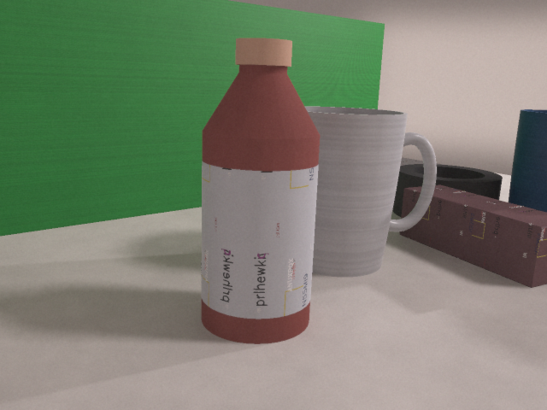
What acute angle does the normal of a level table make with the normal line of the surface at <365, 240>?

84°

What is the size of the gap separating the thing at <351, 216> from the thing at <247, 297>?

5 centimetres

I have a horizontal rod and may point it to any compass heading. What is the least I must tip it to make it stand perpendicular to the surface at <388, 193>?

5°

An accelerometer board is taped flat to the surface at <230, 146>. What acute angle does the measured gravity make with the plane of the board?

0°

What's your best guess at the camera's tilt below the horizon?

14°

